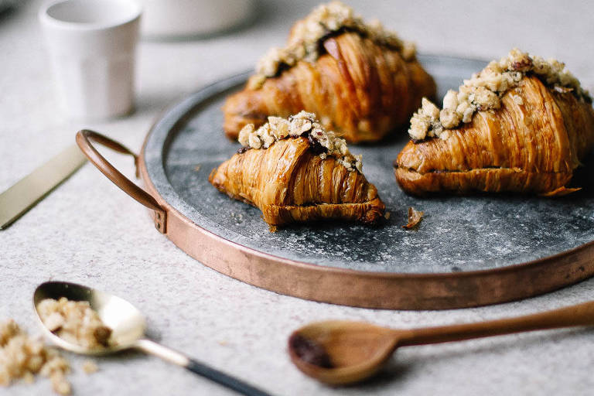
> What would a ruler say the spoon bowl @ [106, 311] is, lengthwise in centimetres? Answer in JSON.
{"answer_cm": 6.1}
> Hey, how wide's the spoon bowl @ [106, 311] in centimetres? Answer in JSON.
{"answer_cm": 3.4}
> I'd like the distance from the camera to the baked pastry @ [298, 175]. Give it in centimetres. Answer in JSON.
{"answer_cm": 55.1}
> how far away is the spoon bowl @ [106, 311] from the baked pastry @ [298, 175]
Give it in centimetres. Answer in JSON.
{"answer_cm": 12.9}
